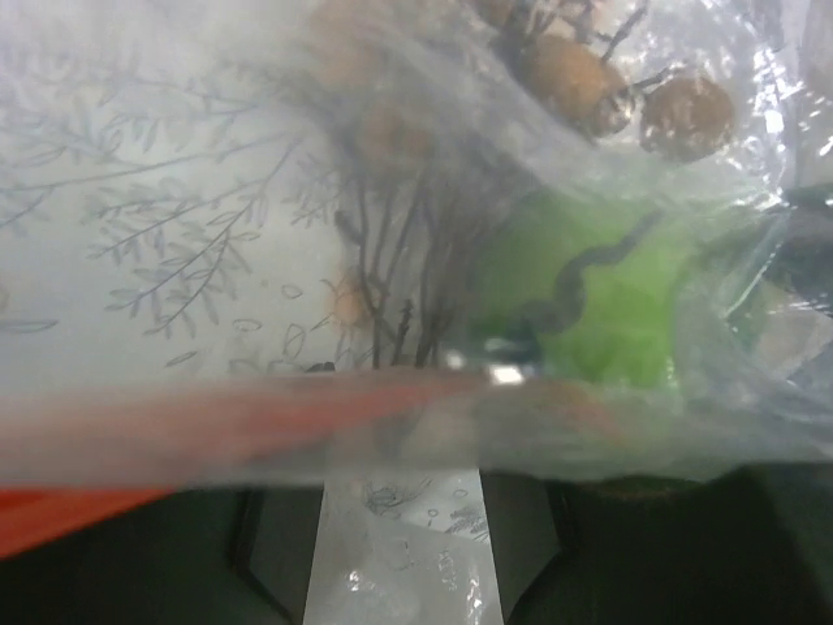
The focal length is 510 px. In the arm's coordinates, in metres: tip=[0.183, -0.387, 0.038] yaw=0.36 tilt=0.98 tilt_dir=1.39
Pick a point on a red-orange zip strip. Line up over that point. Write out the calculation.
Red-orange zip strip: pixel (195, 417)
Where the gripper would land: (370, 370)
Error right in the image ≈ -0.053 m
Error up in the image ≈ -0.007 m
Image right, in the arm's axes = (cos(yaw), sin(yaw)) = (cos(0.36), sin(0.36)) = (0.936, 0.352)
Image up, in the arm's axes = (-sin(yaw), cos(yaw)) = (-0.352, 0.936)
Move = error right × image right + error up × image up = -0.053 × (0.936, 0.352) + (-0.007) × (-0.352, 0.936) = (-0.047, -0.025) m
New position = tip + move = (0.183, -0.387) + (-0.047, -0.025) = (0.136, -0.412) m
Length of the move = √((-0.047)² + (-0.025)²) = 0.053 m
Lined up to begin with (within 0.02 m)? 0.053 ≥ 0.02, so no
